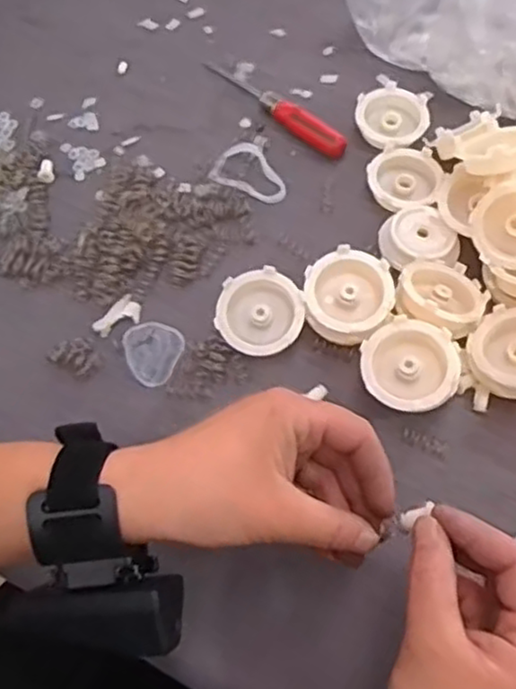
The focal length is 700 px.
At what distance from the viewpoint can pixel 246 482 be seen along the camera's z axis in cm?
28.8

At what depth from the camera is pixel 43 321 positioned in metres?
0.447

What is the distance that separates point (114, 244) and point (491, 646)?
1.057 ft

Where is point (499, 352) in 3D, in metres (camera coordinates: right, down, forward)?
(0.148, 0.005, 0.426)

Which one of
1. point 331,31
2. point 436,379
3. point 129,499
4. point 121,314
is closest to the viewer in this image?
point 129,499

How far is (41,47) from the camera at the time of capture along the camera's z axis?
0.566m

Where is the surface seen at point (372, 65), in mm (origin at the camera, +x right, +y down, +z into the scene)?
(95, -231, 563)

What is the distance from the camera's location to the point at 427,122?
1.700 ft

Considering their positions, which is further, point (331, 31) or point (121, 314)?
point (331, 31)

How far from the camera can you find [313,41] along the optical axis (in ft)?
1.893

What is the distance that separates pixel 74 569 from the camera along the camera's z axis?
301 mm

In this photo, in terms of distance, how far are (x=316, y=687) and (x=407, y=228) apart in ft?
0.930

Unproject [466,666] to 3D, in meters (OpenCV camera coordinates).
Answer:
(0.080, 0.123, 0.273)

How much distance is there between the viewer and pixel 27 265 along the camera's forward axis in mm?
460

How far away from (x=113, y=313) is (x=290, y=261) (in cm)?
12.5

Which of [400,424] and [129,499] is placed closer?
[129,499]

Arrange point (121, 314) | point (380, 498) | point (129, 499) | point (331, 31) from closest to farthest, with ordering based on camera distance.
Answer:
1. point (129, 499)
2. point (380, 498)
3. point (121, 314)
4. point (331, 31)

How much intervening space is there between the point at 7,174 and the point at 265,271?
20.8cm

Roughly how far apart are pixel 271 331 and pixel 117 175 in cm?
16.9

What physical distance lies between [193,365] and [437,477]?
159 mm

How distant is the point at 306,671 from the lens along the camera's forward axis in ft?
1.186

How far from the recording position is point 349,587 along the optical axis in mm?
383

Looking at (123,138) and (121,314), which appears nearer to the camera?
(121,314)
